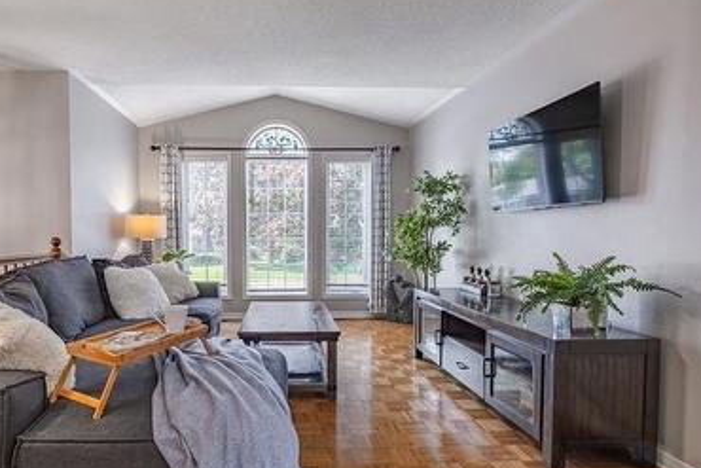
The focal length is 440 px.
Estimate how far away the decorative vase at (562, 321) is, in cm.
207.8
